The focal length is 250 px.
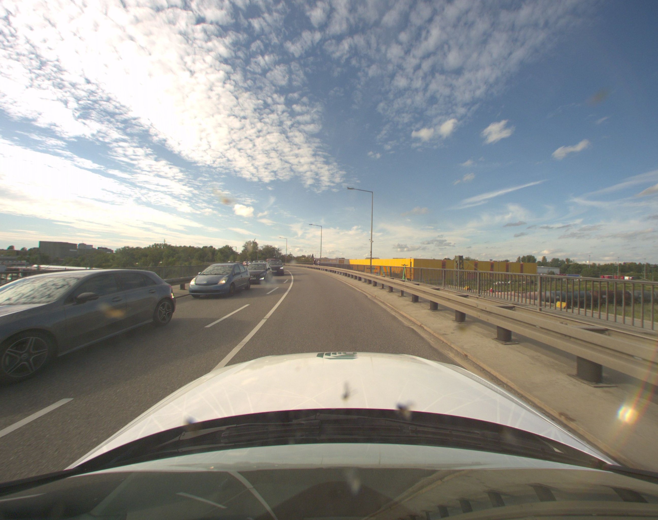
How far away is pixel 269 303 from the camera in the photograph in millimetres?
8803

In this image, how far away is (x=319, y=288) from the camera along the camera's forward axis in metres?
13.7

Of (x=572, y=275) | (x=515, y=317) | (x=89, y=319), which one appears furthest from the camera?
(x=572, y=275)

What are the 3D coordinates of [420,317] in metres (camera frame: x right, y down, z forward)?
(2.12, 1.41, 5.99)

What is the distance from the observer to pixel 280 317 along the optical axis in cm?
659

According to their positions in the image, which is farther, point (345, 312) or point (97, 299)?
point (345, 312)

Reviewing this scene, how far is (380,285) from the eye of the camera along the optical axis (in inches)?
538

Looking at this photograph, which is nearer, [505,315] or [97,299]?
[505,315]

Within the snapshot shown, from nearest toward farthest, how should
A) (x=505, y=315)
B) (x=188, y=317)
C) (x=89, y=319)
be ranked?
1. (x=505, y=315)
2. (x=89, y=319)
3. (x=188, y=317)

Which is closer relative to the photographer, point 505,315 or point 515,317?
point 515,317

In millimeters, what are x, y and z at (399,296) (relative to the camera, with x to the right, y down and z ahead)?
(2471, 1412, 9291)

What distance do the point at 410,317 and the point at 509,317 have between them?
273cm

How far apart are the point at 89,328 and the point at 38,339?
70cm

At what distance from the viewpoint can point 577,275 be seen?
5509mm

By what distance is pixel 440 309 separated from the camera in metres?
6.81

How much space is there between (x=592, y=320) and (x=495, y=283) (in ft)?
8.63

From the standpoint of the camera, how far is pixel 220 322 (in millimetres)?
6236

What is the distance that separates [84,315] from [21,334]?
77cm

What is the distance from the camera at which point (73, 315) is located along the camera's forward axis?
3.88m

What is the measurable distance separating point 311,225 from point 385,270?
3176 cm

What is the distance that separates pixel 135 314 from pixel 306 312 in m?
3.90

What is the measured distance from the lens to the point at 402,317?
253 inches

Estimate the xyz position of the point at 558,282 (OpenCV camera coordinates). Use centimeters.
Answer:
(553, 58, 606)
